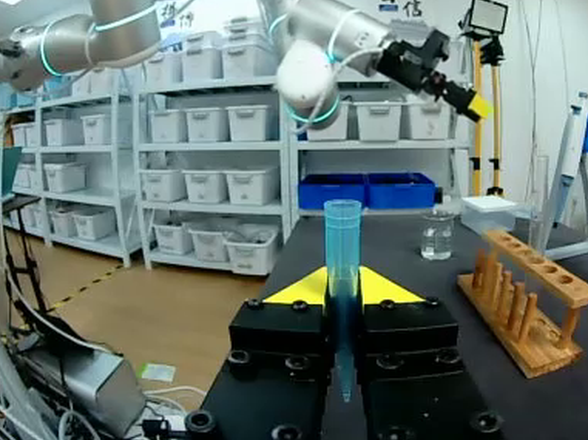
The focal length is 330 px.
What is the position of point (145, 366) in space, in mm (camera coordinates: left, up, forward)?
(704, -712, 1309)

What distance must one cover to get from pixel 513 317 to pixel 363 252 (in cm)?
37.2

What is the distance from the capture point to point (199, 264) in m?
2.303

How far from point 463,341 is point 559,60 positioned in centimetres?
309.6

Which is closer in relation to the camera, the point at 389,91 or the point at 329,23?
the point at 329,23

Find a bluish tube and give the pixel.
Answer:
(340, 240)

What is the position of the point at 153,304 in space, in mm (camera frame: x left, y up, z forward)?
(889, -565, 1885)

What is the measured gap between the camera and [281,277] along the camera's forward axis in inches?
21.71

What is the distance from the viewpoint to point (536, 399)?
199 millimetres

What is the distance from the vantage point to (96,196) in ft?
8.108

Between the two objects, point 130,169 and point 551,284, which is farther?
point 130,169

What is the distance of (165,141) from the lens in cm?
221.2

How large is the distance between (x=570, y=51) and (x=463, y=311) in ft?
10.409

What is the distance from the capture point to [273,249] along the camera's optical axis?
2.164m

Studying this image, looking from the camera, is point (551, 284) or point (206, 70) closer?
point (551, 284)

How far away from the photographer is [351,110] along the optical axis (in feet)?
6.263

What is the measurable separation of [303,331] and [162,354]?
5.300ft

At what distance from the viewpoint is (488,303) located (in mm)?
352
